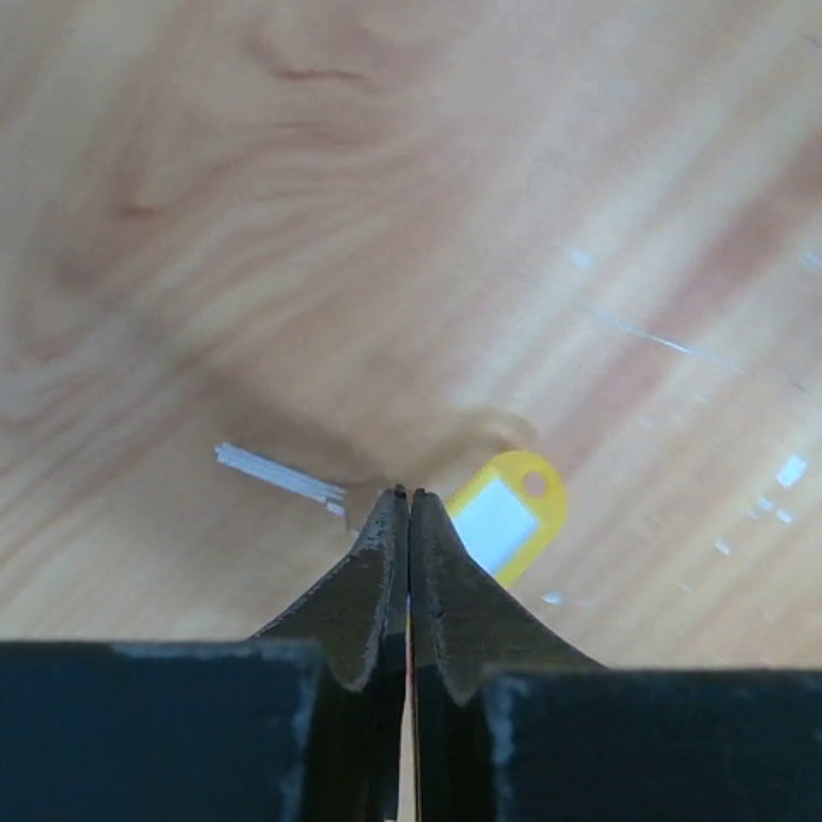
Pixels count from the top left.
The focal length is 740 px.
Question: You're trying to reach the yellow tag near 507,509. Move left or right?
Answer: Right, that's it.

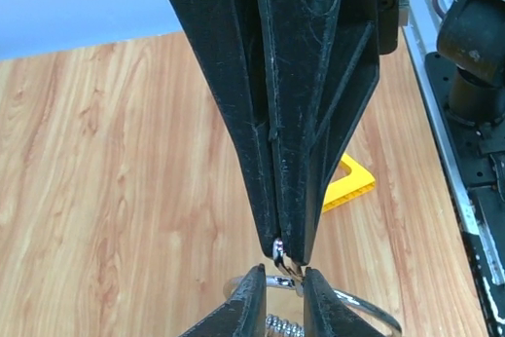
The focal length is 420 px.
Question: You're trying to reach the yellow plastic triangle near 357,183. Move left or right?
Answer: Right, that's it.

